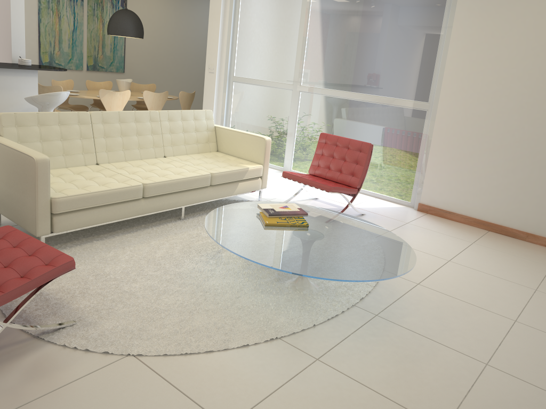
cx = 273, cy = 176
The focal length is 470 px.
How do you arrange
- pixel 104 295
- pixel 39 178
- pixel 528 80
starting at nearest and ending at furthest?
pixel 104 295
pixel 39 178
pixel 528 80

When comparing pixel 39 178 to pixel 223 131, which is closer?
pixel 39 178

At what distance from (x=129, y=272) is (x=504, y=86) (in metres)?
4.10

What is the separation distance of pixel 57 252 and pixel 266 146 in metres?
2.87

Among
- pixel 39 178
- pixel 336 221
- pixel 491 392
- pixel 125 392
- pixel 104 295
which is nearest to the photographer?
pixel 125 392

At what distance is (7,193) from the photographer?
360 centimetres

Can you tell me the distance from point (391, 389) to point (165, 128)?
11.6 ft

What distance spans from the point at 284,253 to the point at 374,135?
135 inches

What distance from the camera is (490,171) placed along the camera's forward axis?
5095 millimetres

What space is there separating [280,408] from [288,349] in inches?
18.8

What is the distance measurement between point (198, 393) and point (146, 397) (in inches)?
9.4

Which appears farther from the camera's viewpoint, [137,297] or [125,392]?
[137,297]

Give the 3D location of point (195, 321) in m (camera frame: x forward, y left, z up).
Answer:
(2.80, 0.46, -0.86)

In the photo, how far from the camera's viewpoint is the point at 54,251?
2623 millimetres

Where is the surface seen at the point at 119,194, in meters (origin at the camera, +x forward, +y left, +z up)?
(3.81, 1.24, -0.15)

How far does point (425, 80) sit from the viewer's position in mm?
5484

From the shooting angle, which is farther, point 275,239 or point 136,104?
point 136,104

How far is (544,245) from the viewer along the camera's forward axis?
4.84 metres

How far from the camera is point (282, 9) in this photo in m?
6.63

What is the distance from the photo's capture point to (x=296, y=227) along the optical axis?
3.41 metres

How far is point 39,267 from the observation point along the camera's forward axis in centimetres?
248

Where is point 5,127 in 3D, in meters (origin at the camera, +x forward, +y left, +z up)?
(3.81, 2.16, 0.40)

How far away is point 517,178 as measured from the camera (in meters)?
4.93
